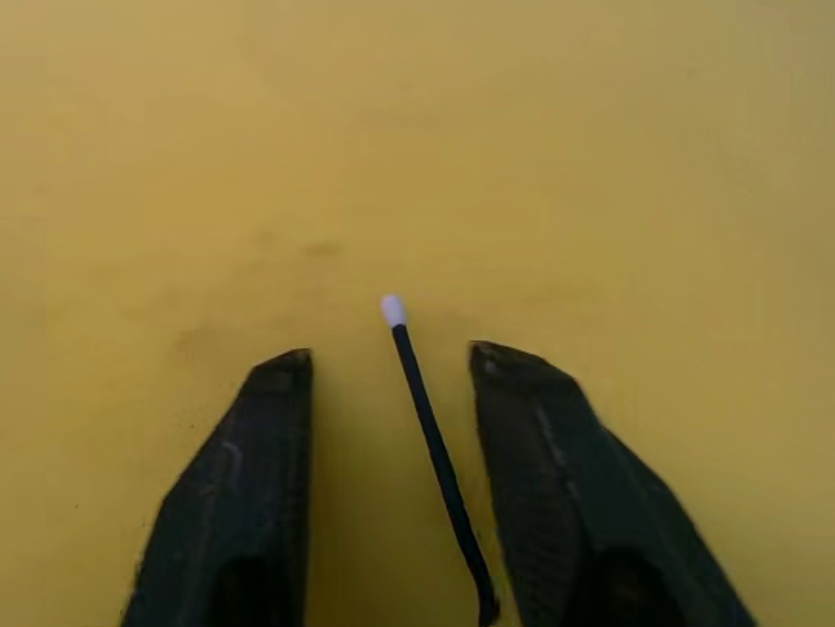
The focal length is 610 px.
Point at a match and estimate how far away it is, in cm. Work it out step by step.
Pixel: (435, 452)
Opposite edges: (391, 295), (492, 623)
Size in pixels = sqrt((492 - 391)**2 + (623 - 295)**2) = 343 px
Real size ~ 5.7 cm
Distance from the camera = focal length * real size / size in pixels = 610 * 5.7 / 343 = 10.1 cm
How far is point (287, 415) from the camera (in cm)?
7.6
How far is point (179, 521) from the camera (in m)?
0.064
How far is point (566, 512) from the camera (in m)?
0.063
